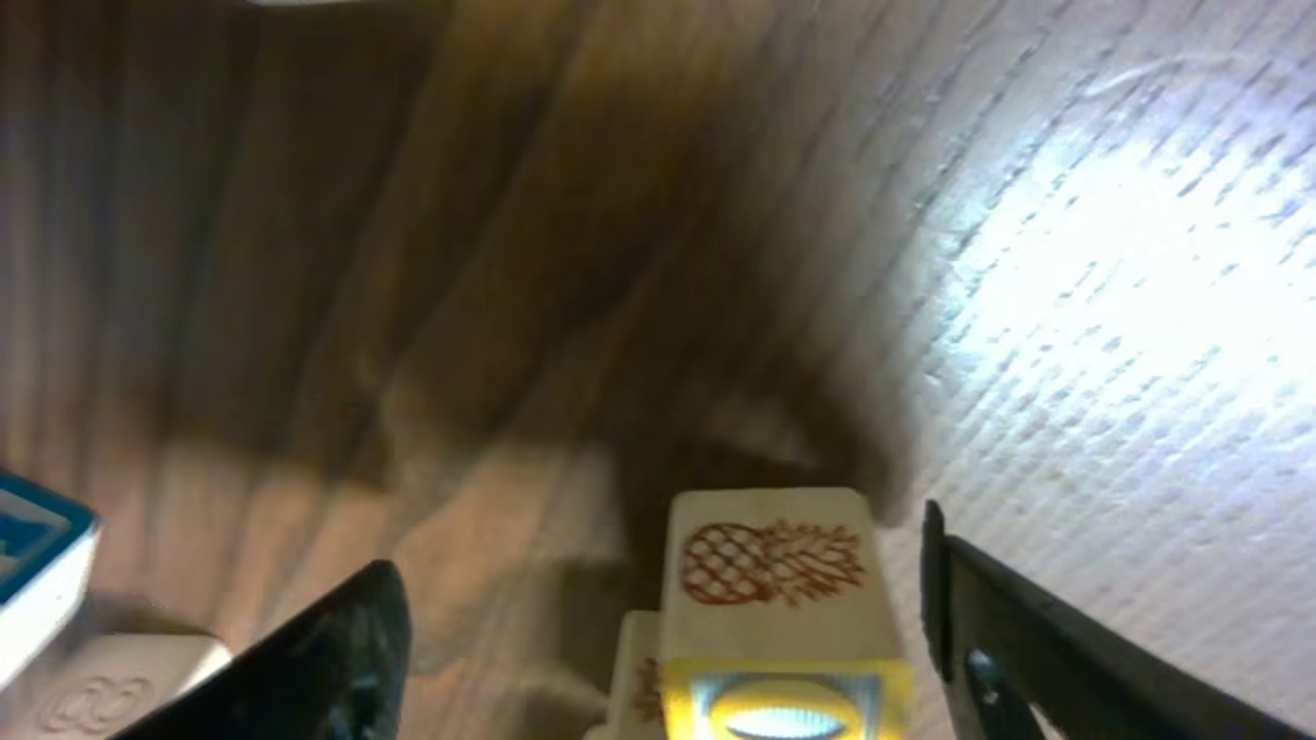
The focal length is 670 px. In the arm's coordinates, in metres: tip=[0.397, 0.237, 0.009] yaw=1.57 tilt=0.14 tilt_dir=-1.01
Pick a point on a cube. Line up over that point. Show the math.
Cube: pixel (784, 660)
Where the gripper would land: (663, 529)
Error right in the picture: about 0.017 m
Error up in the picture: about 0.009 m (measured in the arm's xy plane; from this camera angle, the point appears below the landing spot)
Picture right, in the arm's axes = (cos(yaw), sin(yaw)) = (cos(1.57), sin(1.57)) = (0.001, 1.000)
Picture up, in the arm's axes = (-sin(yaw), cos(yaw)) = (-1.000, 0.001)
Move = error right * picture right + error up * picture up = 0.017 * (0.001, 1.000) + 0.009 * (-1.000, 0.001) = (-0.009, 0.017) m
Goal = tip + move = (0.397, 0.237) + (-0.009, 0.017) = (0.388, 0.254) m
Length of the move = sqrt((-0.009)^2 + 0.017^2) = 0.019 m
Lined up to begin with (within 0.02 m)? 0.019 < 0.02, so yes
